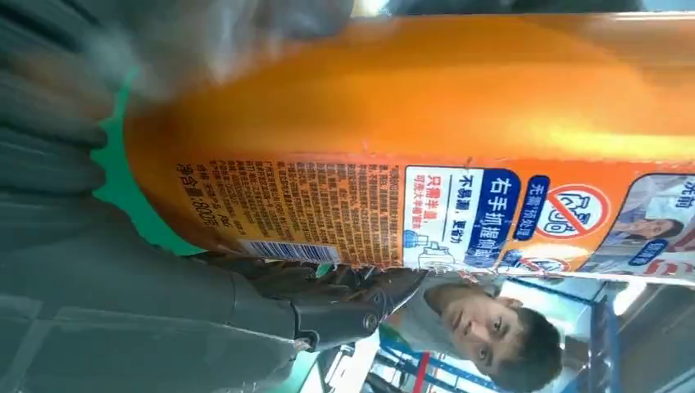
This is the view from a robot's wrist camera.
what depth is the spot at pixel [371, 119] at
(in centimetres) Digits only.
7.8
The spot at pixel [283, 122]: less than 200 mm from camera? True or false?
True.
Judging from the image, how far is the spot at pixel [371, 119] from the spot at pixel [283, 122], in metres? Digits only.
0.020
